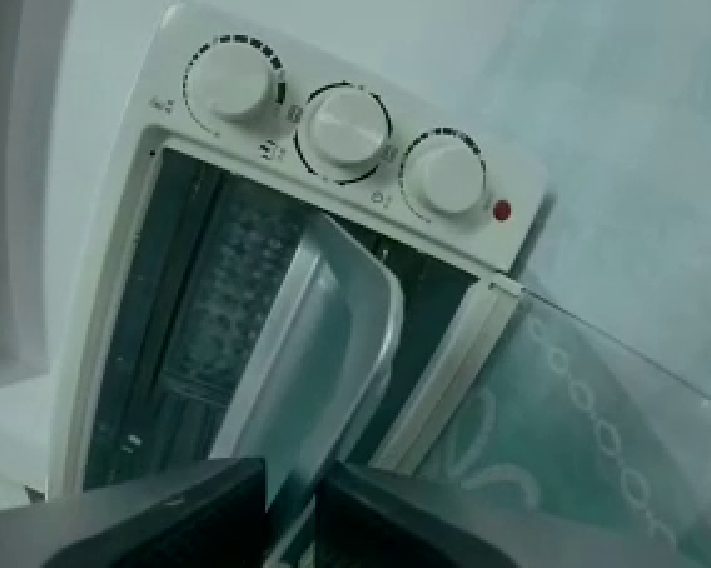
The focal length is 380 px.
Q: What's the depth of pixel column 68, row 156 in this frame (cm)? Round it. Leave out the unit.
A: 46
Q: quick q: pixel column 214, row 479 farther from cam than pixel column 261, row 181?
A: No
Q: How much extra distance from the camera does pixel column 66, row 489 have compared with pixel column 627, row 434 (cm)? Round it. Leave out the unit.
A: 4
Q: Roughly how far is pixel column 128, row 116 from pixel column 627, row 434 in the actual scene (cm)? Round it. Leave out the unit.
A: 29
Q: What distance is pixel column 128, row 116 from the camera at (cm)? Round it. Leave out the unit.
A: 16
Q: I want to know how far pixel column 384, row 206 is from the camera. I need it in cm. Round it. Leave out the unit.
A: 21
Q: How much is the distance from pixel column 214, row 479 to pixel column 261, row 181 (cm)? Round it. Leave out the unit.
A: 15
